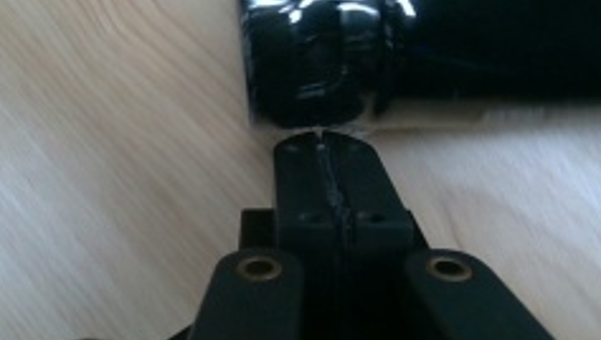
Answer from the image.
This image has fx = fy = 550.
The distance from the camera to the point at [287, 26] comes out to eight centimetres.
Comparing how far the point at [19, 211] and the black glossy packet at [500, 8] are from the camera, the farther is the point at [19, 211].
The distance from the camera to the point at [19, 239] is twelve centimetres.
